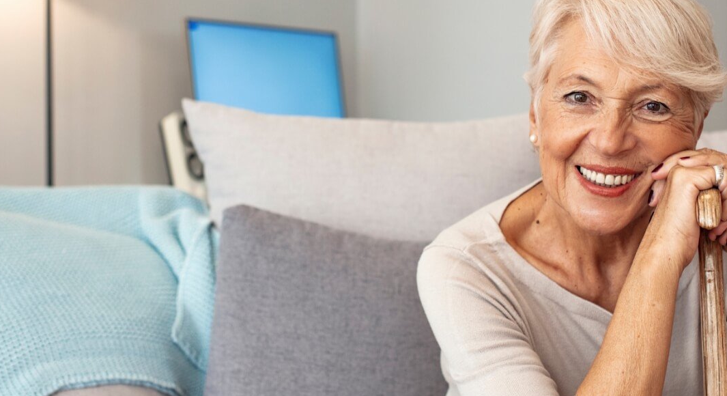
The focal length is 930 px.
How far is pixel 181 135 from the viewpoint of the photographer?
2.75 m

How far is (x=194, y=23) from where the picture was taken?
292cm

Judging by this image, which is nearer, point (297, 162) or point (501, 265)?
point (501, 265)

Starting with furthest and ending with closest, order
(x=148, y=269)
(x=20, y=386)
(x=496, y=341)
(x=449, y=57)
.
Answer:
(x=449, y=57), (x=148, y=269), (x=20, y=386), (x=496, y=341)

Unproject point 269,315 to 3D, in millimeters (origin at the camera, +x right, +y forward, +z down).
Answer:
(-144, 1418, 180)

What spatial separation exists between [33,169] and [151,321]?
4.30 feet

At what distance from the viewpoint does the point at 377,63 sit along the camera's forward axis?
3792 millimetres

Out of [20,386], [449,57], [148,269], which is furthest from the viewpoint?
[449,57]

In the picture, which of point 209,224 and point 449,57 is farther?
point 449,57

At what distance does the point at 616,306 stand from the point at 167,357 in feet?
2.37

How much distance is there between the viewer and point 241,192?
162 centimetres

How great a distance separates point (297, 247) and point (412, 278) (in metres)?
0.19

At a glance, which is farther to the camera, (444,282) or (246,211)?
(246,211)

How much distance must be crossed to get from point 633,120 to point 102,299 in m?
0.85

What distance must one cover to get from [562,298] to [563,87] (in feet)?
0.94

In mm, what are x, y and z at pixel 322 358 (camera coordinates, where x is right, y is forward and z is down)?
(-62, 1400, 242)

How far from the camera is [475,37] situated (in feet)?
11.5

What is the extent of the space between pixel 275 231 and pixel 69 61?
154cm

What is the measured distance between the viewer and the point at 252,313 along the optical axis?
1.42 meters

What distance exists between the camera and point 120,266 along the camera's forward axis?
1.55 m

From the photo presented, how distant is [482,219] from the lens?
1.31 metres

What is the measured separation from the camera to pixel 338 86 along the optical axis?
3262 mm

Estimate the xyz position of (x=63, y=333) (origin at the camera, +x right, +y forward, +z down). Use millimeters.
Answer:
(-451, 1399, 204)
